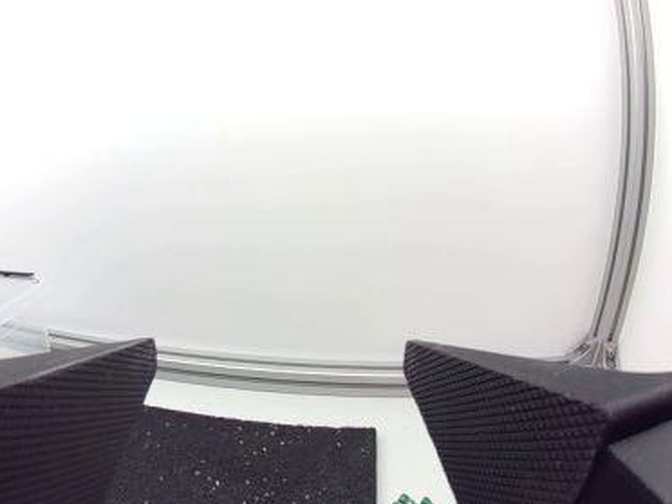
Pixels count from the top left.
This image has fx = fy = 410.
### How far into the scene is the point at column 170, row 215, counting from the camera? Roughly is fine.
about 54 cm

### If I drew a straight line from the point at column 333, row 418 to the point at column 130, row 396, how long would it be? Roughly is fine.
about 48 cm

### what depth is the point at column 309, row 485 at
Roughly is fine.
about 39 cm

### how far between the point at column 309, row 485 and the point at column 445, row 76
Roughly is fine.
about 50 cm

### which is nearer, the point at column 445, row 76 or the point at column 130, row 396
the point at column 130, row 396

